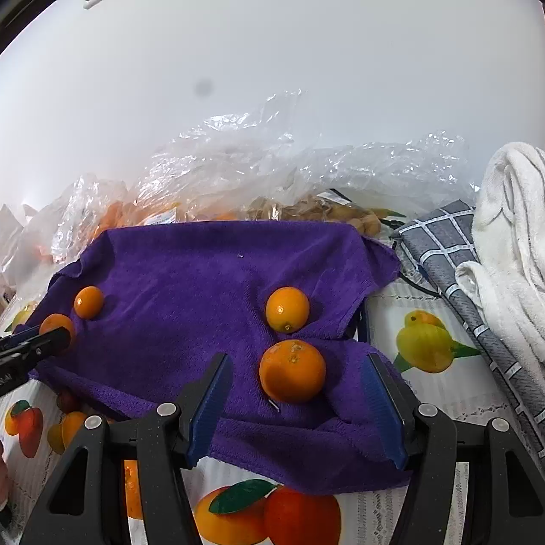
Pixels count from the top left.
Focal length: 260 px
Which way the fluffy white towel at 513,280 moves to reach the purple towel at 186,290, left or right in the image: left.
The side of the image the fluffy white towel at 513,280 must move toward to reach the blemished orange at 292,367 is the left.
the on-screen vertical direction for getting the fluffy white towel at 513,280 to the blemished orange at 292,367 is down
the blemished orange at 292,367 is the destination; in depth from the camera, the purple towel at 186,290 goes closer
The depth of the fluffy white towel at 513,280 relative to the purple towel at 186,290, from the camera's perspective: closer.
